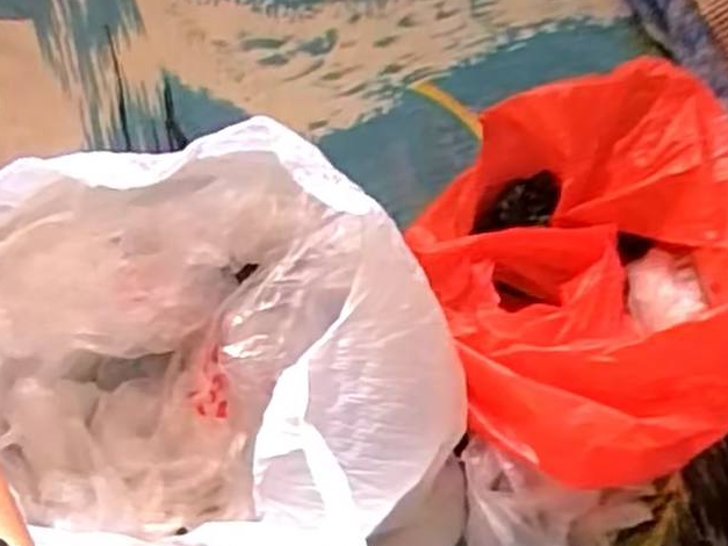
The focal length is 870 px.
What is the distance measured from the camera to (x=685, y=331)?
58.5 cm

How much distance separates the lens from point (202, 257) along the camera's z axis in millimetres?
602

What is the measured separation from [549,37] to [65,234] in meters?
0.485

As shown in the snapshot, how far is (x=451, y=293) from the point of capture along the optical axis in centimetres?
67.4

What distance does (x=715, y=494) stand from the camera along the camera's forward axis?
0.658 metres

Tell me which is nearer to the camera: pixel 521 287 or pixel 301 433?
pixel 301 433

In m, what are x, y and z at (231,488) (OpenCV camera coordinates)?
(-0.087, 0.143, 0.566)

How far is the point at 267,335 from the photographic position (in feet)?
1.712

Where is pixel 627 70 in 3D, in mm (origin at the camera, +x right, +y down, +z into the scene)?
(183, -141, 700)

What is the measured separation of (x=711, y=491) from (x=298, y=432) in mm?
351

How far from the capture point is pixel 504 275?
26.98 inches

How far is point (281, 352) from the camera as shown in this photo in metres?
0.520

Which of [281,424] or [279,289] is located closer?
[281,424]

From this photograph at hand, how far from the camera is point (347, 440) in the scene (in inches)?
18.83

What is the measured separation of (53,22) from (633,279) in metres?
0.543

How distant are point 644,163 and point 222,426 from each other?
1.160 ft

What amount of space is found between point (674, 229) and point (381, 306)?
0.273 meters

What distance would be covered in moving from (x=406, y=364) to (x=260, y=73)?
392mm

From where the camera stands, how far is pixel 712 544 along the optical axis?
0.638 meters

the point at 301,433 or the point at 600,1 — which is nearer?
the point at 301,433

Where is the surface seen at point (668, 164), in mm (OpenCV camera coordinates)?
(205, -71, 675)

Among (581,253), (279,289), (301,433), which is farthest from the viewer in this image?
(581,253)

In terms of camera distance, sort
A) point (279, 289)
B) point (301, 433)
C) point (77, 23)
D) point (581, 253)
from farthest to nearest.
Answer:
point (77, 23), point (581, 253), point (279, 289), point (301, 433)
